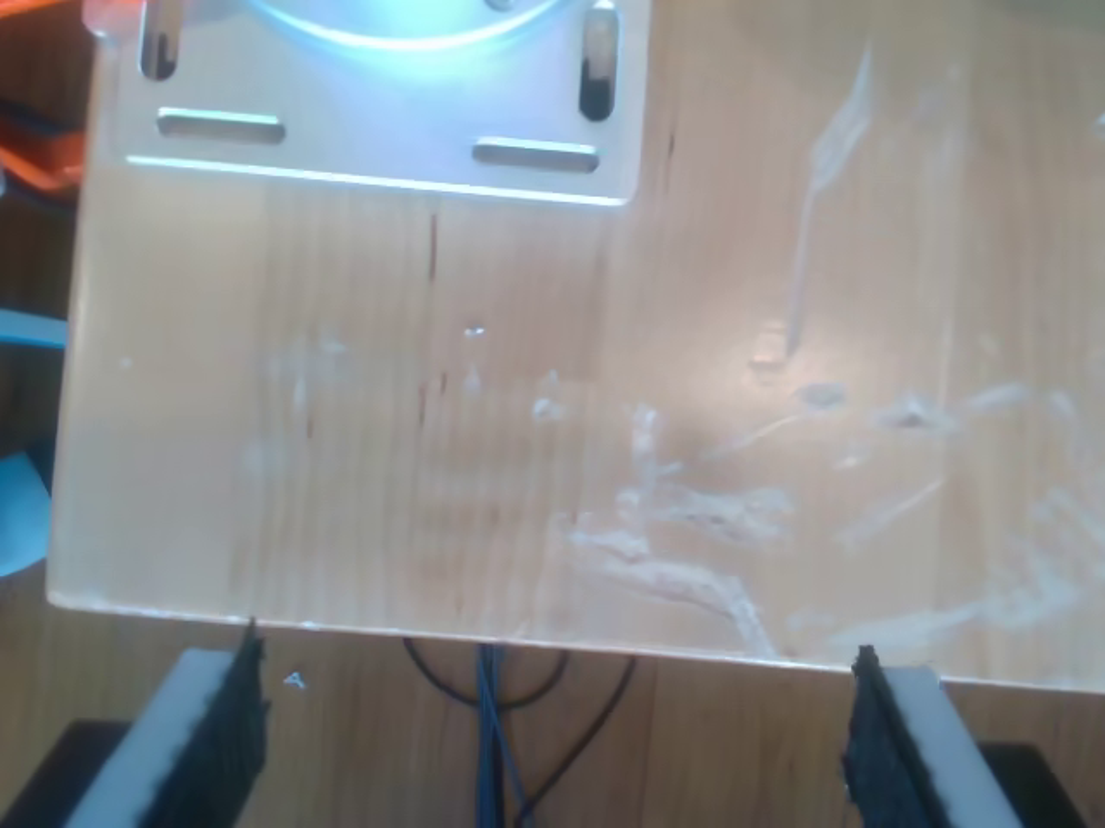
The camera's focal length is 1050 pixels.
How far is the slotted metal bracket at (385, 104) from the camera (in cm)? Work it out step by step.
True size ≈ 13.2 cm
Edge pixels: (99, 104), (644, 104)
Size in pixels = 644 - 99 = 545 px
Depth = focal length · true size / size in pixels = 1050 · 13.2 / 545 = 25.4 cm
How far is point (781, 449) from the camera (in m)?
0.266
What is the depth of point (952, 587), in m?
0.267
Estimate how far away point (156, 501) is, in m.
0.260
